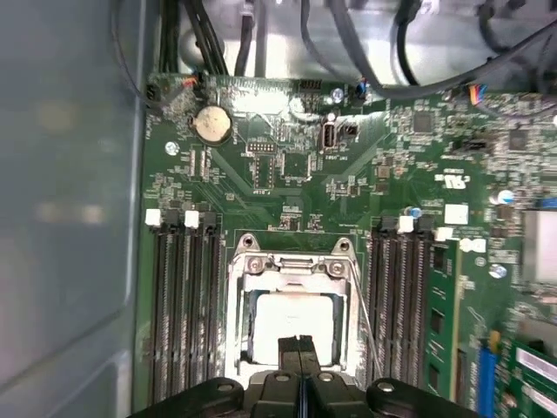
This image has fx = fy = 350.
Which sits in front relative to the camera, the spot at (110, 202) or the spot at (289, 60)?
spot at (110, 202)
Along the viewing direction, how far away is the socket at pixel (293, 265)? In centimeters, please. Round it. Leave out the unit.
19
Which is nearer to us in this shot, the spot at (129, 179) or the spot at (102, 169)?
spot at (102, 169)
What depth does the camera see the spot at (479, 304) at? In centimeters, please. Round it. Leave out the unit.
20
